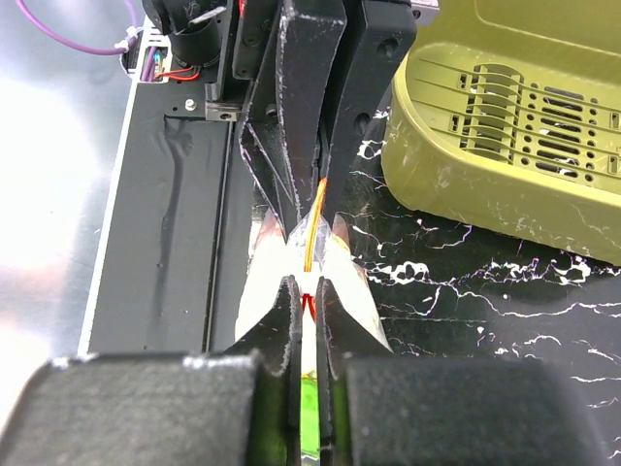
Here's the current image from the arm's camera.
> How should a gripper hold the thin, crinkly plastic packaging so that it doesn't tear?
Gently, with a light grip
> If you measured from the camera, would the point at 222,263 or the point at 557,409 be closer?
The point at 557,409 is nearer.
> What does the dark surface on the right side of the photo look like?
Black marble with white veins
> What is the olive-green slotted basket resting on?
The black marble-patterned surface
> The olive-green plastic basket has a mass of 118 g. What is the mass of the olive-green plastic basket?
The olive-green plastic basket has a mass of 118 g.
> What's the camera's distance to the point located at 314,218?
I'd estimate 164mm.
> How far away from the viewer does the point at 230,130 sit?
That's 471mm.
> Length of the straight line joining the point located at 314,218 and the point at 230,130?
Roughly 347mm.
